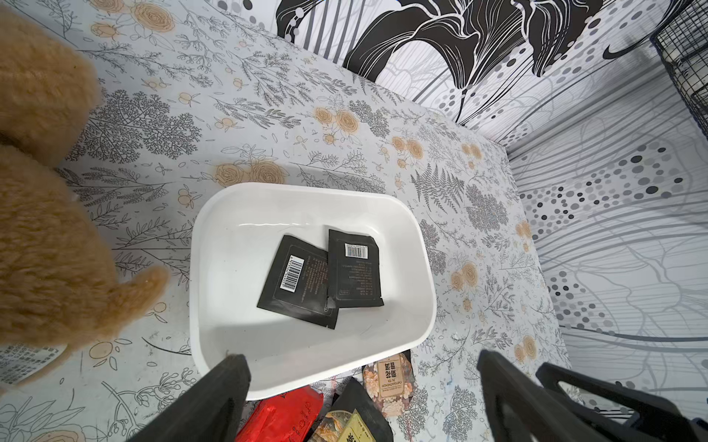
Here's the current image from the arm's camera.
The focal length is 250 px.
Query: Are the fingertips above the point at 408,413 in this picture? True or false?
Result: true
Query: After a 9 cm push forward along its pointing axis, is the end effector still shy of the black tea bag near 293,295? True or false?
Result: true
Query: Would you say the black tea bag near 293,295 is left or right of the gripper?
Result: left
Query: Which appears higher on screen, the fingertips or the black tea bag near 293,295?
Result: the black tea bag near 293,295
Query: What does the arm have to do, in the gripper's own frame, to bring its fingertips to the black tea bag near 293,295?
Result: left by 6.8 cm, down by 9.8 cm and forward by 14.3 cm
